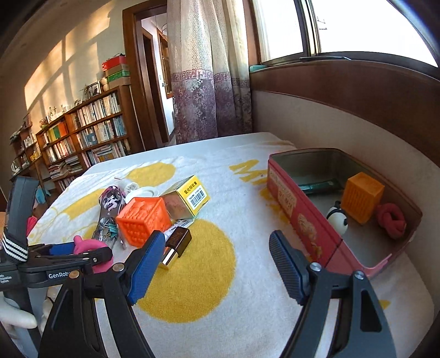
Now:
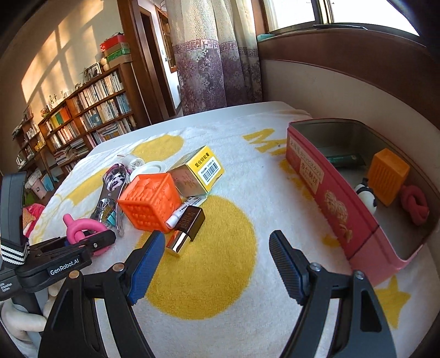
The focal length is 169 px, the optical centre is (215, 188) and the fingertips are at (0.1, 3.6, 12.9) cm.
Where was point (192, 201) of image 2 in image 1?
[180, 223]
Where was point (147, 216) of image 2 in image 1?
[141, 234]
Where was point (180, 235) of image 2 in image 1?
[169, 251]
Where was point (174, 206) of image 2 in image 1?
[165, 226]
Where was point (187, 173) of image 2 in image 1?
[177, 199]
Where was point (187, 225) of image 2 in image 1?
[175, 243]
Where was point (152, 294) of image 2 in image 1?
[142, 300]
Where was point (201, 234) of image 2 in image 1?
[188, 251]
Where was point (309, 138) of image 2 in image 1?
[286, 168]
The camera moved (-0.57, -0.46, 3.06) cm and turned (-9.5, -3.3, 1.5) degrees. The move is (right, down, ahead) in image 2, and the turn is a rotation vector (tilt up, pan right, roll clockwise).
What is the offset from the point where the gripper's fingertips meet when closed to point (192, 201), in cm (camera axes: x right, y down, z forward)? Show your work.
Match in image 1: (180, 223)
Lens distortion: small
With the camera's turn undone = (180, 223) rotated by (9.5, 3.3, -1.5) degrees = (191, 195)
Parallax in y = 195 − 201 = -6 px, too small to triangulate
Depth ≈ 21.1 cm
Right of the camera = (x − centre x) × depth / focal length = (192 − 215) × 21.1 / 169 = -2.9 cm
Down from the camera = (y − centre y) × depth / focal length = (201 − 188) × 21.1 / 169 = 1.6 cm
Offset = (right, down, depth) − fingertips = (-2.9, 1.6, 21.1) − (0.1, 3.6, 12.9) = (-3.0, -2.0, 8.2) cm
Would closing now pinch that exact spot? no
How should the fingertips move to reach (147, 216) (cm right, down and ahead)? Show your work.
Match in image 1: (141, 234)
Lens distortion: too large to triangulate
Depth ≈ 17.4 cm
Right of the camera ≈ -7.5 cm
Down from the camera ≈ 3.2 cm
Offset = (right, down, depth) − fingertips = (-7.5, 3.2, 17.4) − (0.1, 3.6, 12.9) = (-7.6, -0.4, 4.5) cm
Would closing now pinch that exact spot? no
